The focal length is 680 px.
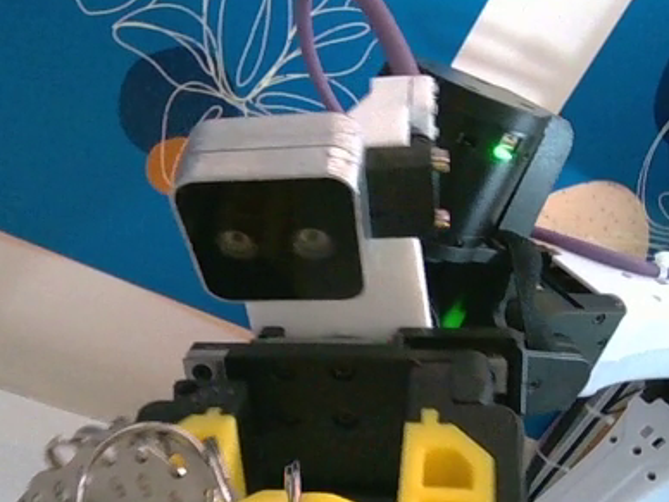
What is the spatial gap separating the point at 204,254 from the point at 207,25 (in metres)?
0.486

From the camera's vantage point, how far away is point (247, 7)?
0.601m

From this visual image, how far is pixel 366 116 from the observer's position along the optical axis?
0.157 m

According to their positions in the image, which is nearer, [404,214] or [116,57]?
[404,214]

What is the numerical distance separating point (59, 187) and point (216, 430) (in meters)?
0.538

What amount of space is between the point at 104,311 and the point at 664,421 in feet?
1.698

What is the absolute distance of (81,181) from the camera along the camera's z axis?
2.085 ft

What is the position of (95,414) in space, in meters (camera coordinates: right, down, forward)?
(-0.268, 0.184, 0.737)

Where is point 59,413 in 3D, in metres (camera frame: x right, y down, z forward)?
(-0.273, 0.161, 0.648)

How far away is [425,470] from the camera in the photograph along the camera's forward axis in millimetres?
151

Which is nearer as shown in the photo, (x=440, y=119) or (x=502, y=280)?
(x=440, y=119)

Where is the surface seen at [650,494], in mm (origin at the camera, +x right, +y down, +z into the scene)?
(202, 156, 441)

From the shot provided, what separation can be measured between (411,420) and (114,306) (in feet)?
1.924

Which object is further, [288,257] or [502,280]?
[502,280]

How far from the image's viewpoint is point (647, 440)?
454mm

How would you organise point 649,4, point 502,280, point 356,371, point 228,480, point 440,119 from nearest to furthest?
point 228,480 < point 356,371 < point 440,119 < point 502,280 < point 649,4

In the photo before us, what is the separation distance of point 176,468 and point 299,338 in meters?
0.068

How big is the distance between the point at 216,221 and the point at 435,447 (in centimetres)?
7.2

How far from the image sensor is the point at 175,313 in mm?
707

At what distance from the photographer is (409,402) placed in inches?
6.48

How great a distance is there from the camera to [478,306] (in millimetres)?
280

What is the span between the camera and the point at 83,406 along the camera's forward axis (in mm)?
733

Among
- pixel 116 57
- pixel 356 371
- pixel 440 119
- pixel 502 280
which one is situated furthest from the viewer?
pixel 116 57
